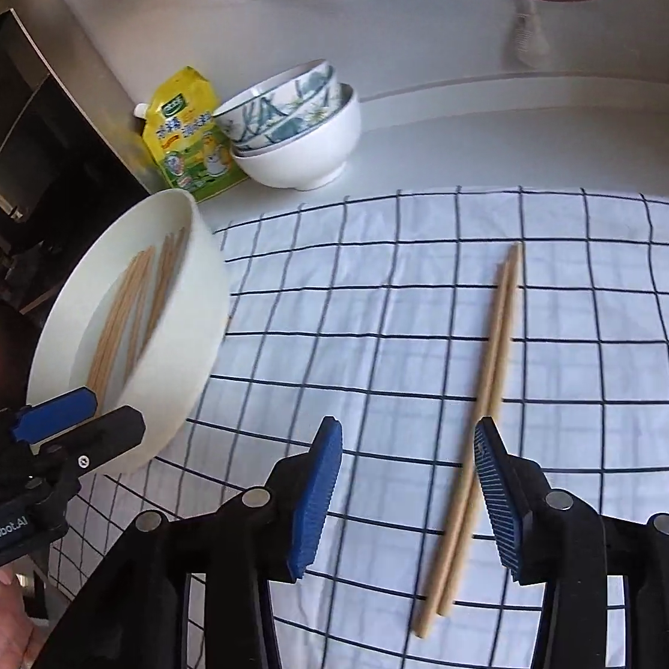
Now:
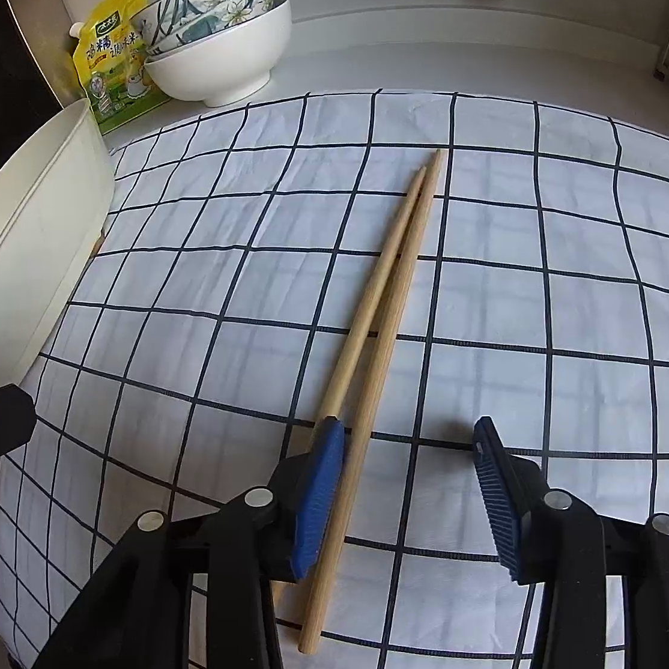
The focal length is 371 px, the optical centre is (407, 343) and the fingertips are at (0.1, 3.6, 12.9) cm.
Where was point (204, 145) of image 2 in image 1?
[312, 237]
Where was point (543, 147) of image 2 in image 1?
[592, 234]
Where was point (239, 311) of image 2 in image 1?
[384, 387]
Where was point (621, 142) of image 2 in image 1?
[652, 221]
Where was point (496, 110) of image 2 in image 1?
[554, 205]
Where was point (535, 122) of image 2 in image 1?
[585, 213]
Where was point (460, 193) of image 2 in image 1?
[535, 282]
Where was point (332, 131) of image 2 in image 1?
[427, 229]
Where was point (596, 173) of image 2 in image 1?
[634, 250]
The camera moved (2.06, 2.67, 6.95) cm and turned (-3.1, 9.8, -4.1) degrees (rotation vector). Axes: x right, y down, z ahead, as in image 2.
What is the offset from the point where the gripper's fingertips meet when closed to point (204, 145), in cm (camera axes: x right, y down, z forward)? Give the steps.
Same point in image 1: (312, 237)
Lens distortion: too large to triangulate
Depth ≈ 20.3 cm
Right of the camera ≈ -14.2 cm
Down from the camera ≈ -13.9 cm
Offset = (right, down, depth) − fingertips = (-14.2, -13.9, 20.3) − (0.1, 3.6, 12.9) = (-14.3, -17.5, 7.4) cm
Would closing now pinch that exact spot? no
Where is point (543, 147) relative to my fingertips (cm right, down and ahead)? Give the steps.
Same point in image 1: (592, 234)
Lens distortion: too large to triangulate
Depth ≈ 17.3 cm
Right of the camera ≈ 7.5 cm
Down from the camera ≈ -10.8 cm
Offset = (right, down, depth) − fingertips = (7.5, -10.8, 17.3) − (0.1, 3.6, 12.9) = (7.4, -14.4, 4.4) cm
Would closing now pinch that exact spot? no
